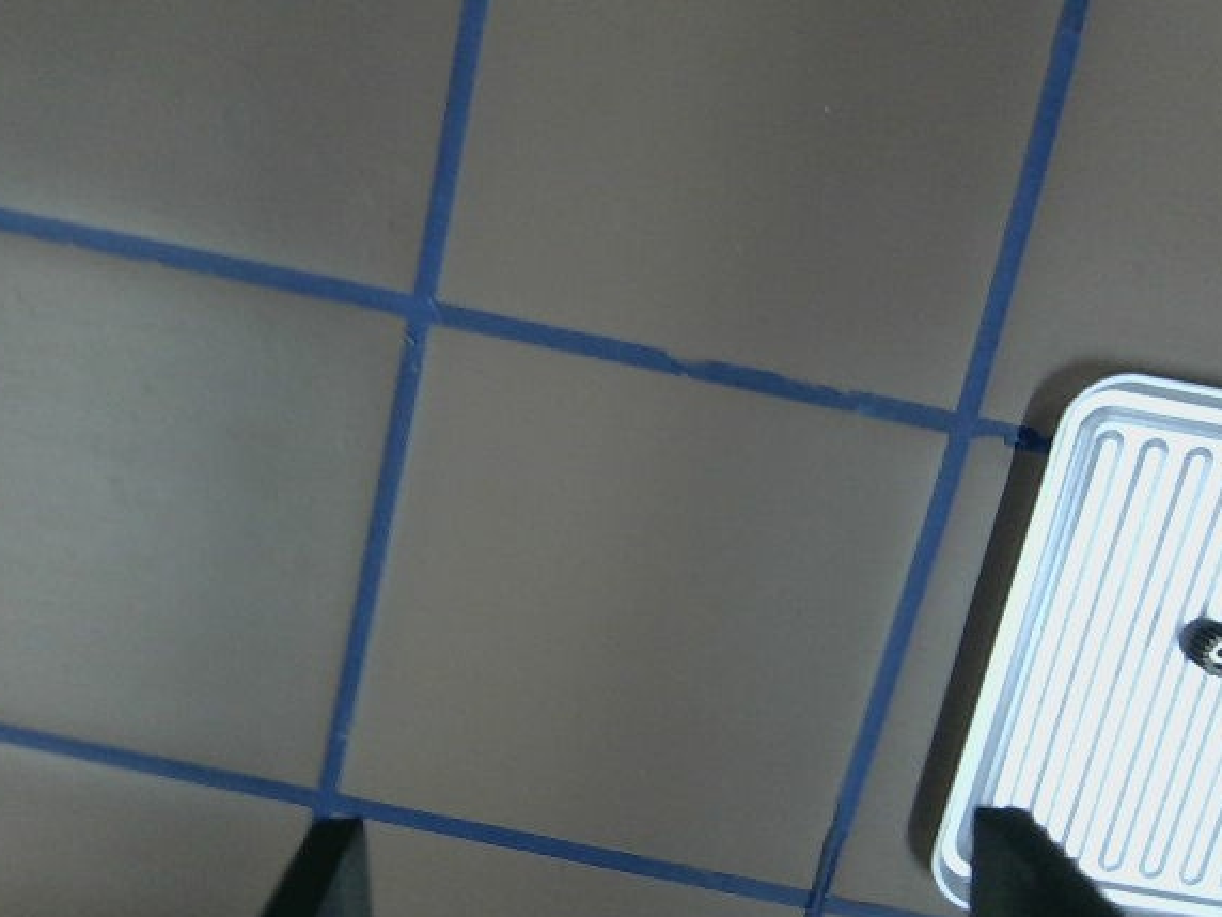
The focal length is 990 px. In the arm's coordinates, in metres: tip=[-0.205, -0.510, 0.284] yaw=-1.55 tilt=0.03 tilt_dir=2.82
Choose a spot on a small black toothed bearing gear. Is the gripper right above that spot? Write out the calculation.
Small black toothed bearing gear: at (1214, 648)
Spot straight below the gripper: (624, 519)
Offset right in the picture ≈ 0.263 m
Offset up in the picture ≈ -0.063 m
Picture right, in the arm's axes = (cos(yaw), sin(yaw)) = (cos(-1.55), sin(-1.55)) = (0.021, -1.000)
Picture up, in the arm's axes = (-sin(yaw), cos(yaw)) = (1.000, 0.021)
Move = offset right × picture right + offset up × picture up = 0.263 × (0.021, -1.000) + (-0.063) × (1.000, 0.021) = (-0.057, -0.264) m
Goal = tip + move = (-0.205, -0.510) + (-0.057, -0.264) = (-0.262, -0.774) m
Distance to move = √((-0.057)² + (-0.264)²) = 0.270 m
Lined up (within 0.02 m)? 0.270 ≥ 0.02, so no
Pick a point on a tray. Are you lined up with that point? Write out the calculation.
Tray: at (1133, 751)
Spot straight below the gripper: (624, 519)
Offset right in the picture ≈ 0.236 m
Offset up in the picture ≈ -0.117 m
Picture right, in the arm's axes = (cos(yaw), sin(yaw)) = (cos(-1.55), sin(-1.55)) = (0.021, -1.000)
Picture up, in the arm's axes = (-sin(yaw), cos(yaw)) = (1.000, 0.021)
Move = offset right × picture right + offset up × picture up = 0.236 × (0.021, -1.000) + (-0.117) × (1.000, 0.021) = (-0.112, -0.238) m
Goal = tip + move = (-0.205, -0.510) + (-0.112, -0.238) = (-0.317, -0.748) m
Distance to move = √((-0.112)² + (-0.238)²) = 0.263 m
Lined up (within 0.02 m)? 0.263 ≥ 0.02, so no
